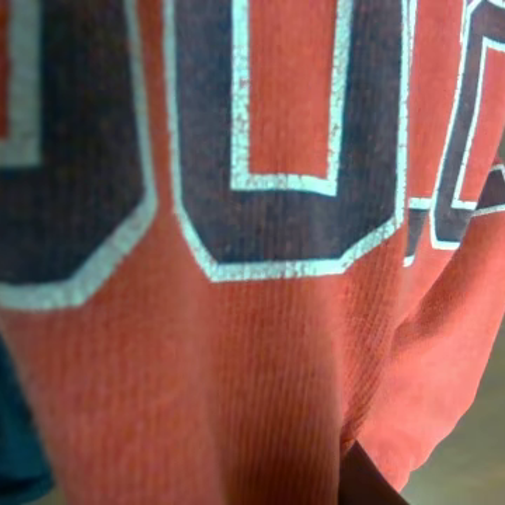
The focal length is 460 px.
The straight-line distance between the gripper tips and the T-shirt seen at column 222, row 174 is 55mm.
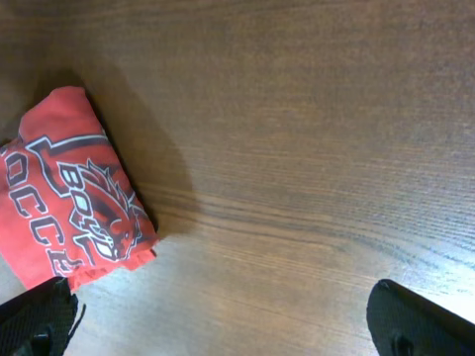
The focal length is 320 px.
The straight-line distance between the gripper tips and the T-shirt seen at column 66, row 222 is 238mm.
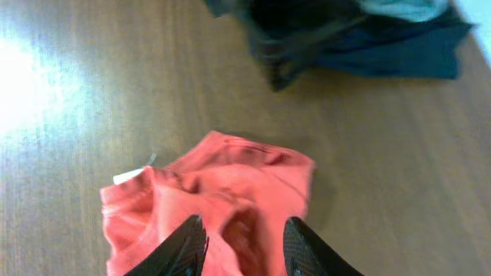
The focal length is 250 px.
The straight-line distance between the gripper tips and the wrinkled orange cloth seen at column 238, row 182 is 118mm.
